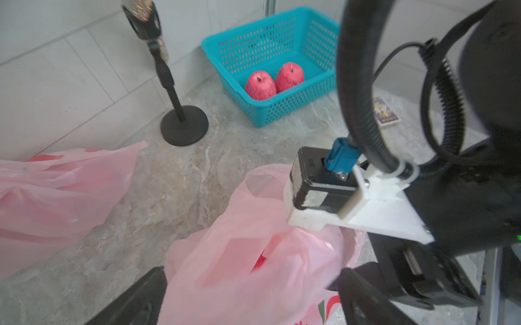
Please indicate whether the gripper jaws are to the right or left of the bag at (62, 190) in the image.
right
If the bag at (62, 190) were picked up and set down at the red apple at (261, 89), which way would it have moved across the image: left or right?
right
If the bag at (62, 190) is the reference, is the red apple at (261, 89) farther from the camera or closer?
farther
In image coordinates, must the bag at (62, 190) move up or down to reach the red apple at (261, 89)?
up
